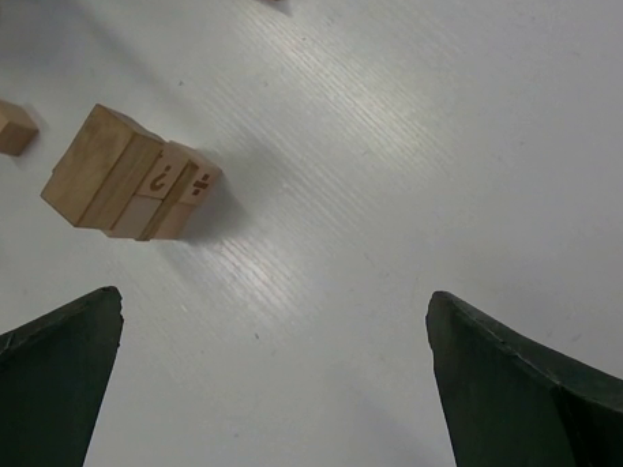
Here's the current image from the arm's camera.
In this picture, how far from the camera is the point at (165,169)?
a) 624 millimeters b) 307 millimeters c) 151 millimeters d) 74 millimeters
b) 307 millimeters
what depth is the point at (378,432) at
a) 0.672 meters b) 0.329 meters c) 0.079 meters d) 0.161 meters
b) 0.329 meters
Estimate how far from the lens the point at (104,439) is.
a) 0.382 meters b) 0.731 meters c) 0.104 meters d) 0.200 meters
a) 0.382 meters
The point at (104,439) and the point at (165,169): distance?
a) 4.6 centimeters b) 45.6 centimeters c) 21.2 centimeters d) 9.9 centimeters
c) 21.2 centimeters
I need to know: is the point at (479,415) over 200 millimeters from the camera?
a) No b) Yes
a) No
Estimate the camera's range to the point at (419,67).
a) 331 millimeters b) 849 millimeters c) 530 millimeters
a) 331 millimeters
